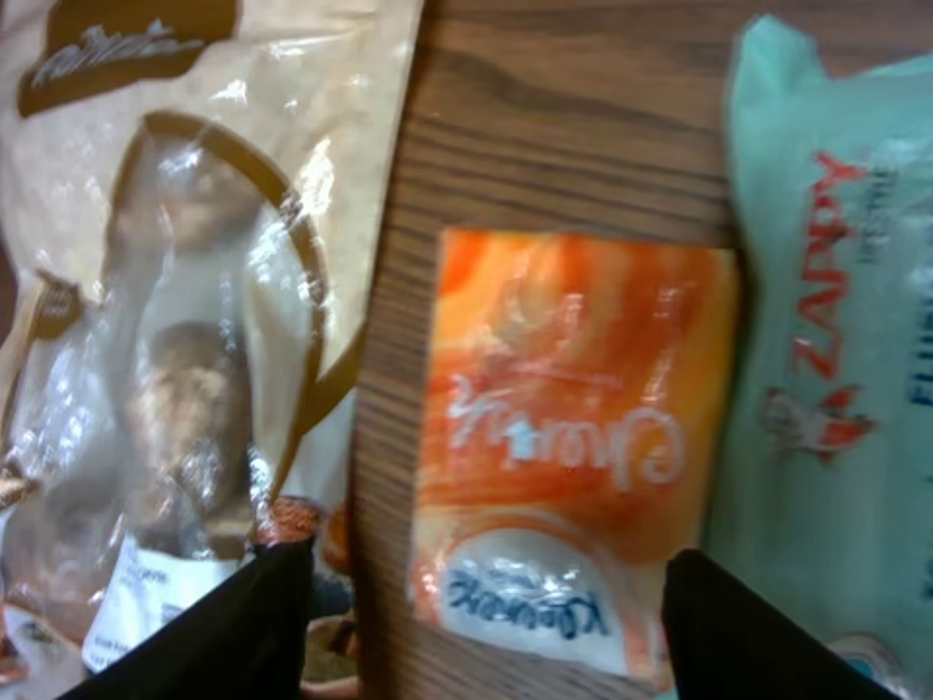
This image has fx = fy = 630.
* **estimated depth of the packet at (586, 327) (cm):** 10.5
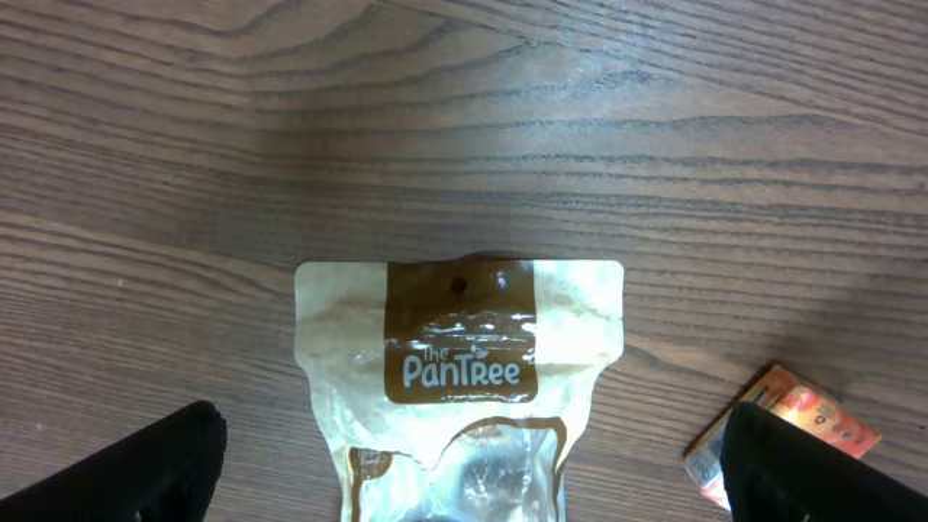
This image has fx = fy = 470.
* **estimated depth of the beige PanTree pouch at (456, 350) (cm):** 21.5
